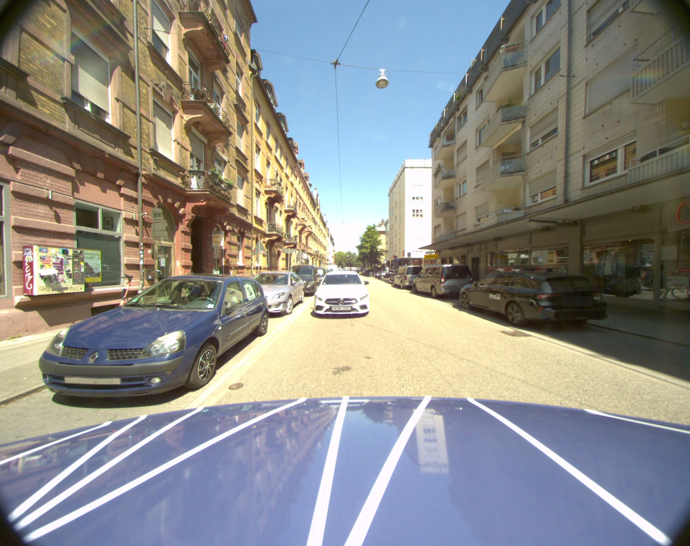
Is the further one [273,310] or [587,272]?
[587,272]

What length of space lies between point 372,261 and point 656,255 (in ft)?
172

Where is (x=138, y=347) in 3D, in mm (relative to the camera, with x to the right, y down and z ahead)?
(-2309, 795, 2694)

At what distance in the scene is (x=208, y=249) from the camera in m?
11.5

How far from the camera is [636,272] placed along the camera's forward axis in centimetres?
837

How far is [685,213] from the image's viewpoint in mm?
6823

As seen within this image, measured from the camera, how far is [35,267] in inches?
194

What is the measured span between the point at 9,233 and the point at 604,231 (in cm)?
1690

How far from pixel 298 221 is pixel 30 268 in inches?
1166

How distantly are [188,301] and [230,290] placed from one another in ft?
2.62

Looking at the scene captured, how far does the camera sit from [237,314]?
14.3 feet

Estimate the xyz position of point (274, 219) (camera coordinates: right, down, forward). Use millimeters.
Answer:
(-6661, -5178, 22421)

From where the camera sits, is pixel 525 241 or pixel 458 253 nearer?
pixel 525 241

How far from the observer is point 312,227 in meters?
47.2

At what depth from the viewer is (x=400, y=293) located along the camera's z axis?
1720 cm

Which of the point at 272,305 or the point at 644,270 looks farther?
the point at 644,270

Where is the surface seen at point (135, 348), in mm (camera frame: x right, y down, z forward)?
(-2316, 789, 2655)

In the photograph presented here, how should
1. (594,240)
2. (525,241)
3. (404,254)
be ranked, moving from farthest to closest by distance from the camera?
(404,254) → (525,241) → (594,240)

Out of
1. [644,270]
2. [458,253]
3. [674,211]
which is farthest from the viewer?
[458,253]

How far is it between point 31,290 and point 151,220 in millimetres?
5511

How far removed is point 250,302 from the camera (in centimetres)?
500

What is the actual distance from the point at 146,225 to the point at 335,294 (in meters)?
6.57

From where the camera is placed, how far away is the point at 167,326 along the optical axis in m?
3.21
